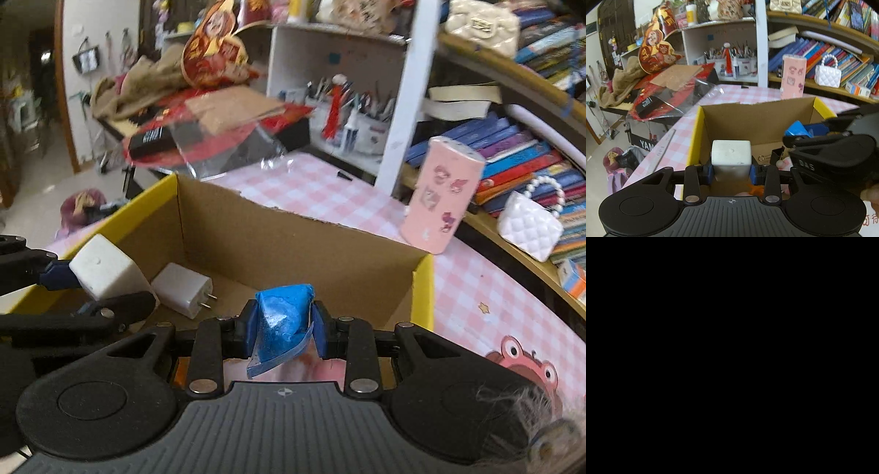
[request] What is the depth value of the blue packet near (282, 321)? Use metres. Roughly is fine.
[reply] 0.13 meters from the camera.
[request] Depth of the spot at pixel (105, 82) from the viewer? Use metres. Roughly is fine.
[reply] Its depth is about 0.82 meters.
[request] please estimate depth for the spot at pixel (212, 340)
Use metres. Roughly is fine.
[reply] About 0.08 meters from the camera.
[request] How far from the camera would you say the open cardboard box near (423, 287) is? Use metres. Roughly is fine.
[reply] About 0.17 meters.
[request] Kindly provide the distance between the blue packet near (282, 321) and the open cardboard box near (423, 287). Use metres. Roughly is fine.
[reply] Roughly 0.11 meters.
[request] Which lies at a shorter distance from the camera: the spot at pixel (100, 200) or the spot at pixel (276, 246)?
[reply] The spot at pixel (276, 246) is nearer the lens.
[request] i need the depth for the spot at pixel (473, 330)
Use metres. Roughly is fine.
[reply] About 0.27 meters from the camera.
